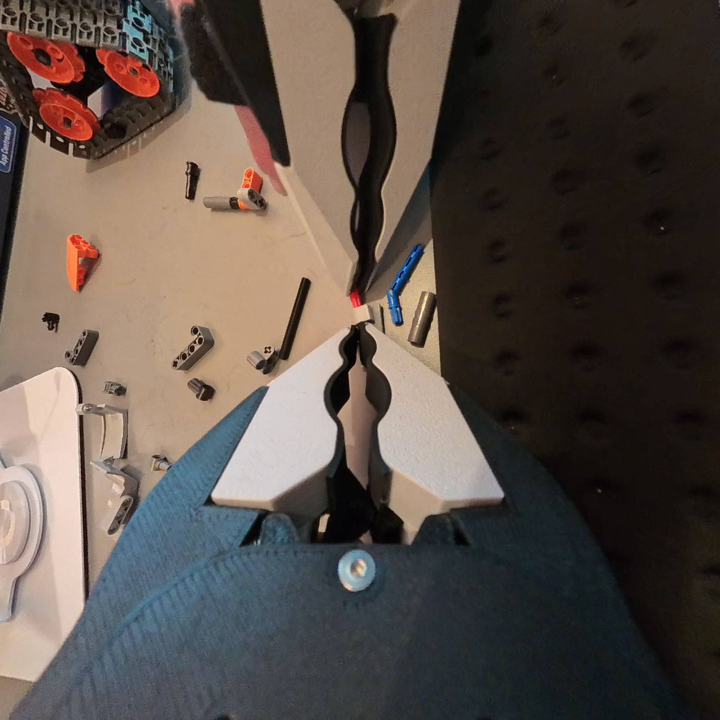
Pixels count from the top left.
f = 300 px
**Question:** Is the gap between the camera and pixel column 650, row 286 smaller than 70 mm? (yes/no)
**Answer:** No.

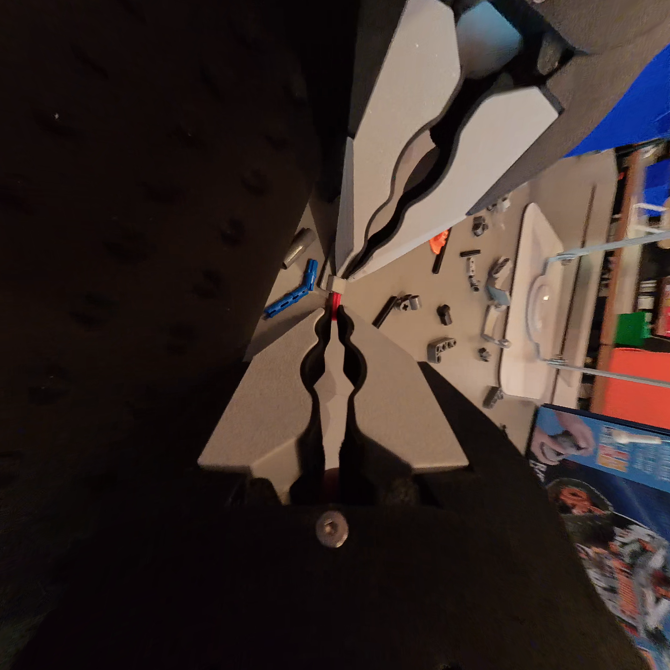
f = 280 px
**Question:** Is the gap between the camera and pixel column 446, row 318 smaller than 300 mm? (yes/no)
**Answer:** Yes.

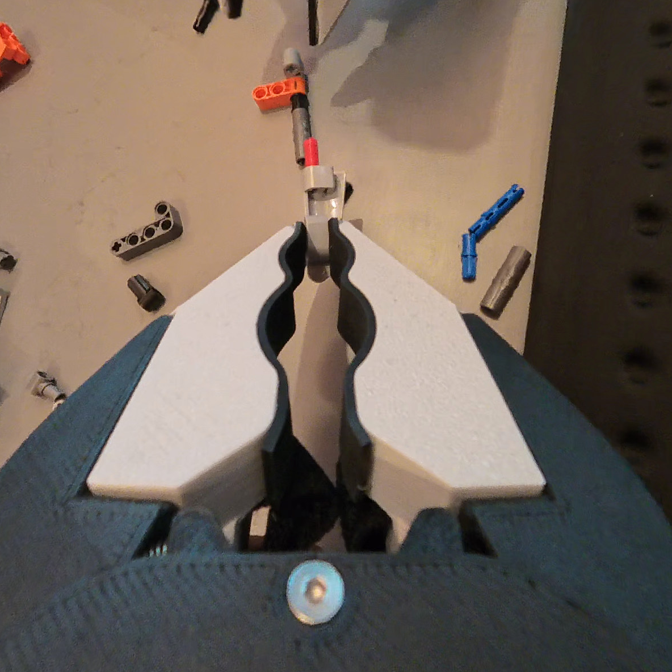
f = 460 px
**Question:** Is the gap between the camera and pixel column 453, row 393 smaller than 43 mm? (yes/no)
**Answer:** No.

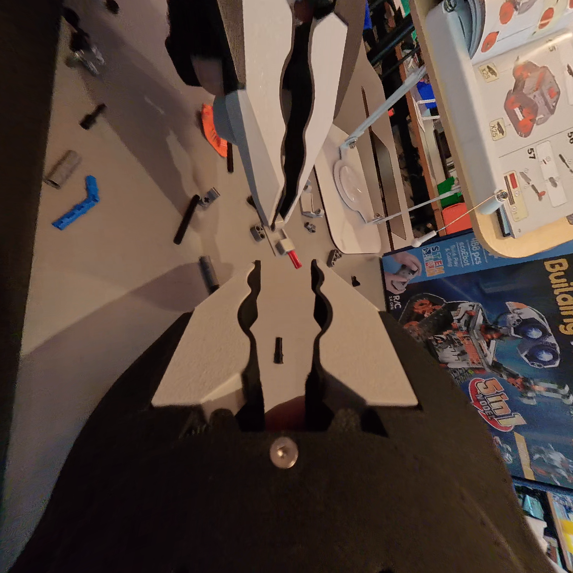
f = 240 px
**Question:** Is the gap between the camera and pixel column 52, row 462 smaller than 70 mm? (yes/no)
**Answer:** No.

